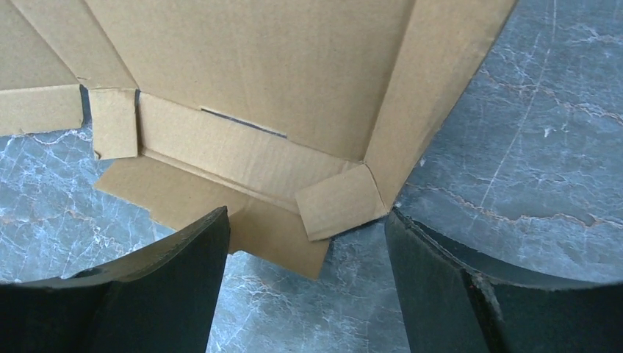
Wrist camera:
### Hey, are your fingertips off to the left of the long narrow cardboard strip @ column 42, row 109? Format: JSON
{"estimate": false}

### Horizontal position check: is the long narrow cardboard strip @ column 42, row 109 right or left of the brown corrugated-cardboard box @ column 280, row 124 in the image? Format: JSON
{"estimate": "left"}

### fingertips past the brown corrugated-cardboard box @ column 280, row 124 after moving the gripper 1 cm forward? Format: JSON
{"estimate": false}

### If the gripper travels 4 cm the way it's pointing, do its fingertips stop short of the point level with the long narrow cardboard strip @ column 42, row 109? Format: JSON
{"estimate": true}

